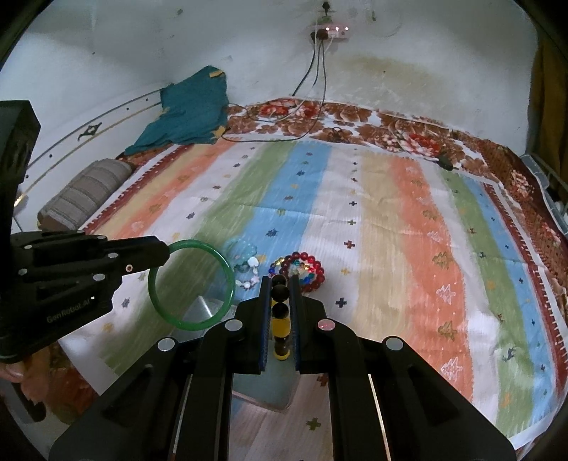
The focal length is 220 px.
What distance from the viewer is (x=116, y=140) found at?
77.0 centimetres

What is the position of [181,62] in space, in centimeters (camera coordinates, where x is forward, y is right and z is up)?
(88.7, -59.7, 99.7)

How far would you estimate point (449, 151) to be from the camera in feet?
2.113

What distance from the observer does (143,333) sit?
0.814 feet

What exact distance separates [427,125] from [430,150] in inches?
8.11

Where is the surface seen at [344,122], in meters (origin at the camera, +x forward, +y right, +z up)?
(0.815, 0.256, 0.463)

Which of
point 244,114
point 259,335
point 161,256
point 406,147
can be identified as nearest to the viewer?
point 259,335

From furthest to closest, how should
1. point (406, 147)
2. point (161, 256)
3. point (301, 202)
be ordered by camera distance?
point (406, 147)
point (301, 202)
point (161, 256)

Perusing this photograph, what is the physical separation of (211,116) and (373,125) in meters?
0.698

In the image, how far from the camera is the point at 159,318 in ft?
0.887

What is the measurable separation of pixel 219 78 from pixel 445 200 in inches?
45.22

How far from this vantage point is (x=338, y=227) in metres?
0.405

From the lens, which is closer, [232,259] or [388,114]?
[232,259]

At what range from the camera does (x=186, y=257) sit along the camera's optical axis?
1.181ft

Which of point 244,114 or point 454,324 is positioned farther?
point 244,114

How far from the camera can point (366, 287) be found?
0.308 m

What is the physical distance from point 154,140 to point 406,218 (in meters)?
0.964

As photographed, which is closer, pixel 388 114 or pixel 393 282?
pixel 393 282

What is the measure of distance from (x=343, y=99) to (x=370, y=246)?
818 mm

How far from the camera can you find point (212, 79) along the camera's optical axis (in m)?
0.895

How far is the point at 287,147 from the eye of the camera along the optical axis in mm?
685

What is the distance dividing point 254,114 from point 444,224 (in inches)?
35.47

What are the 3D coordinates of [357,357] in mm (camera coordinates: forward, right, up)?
(61, 25, -42)
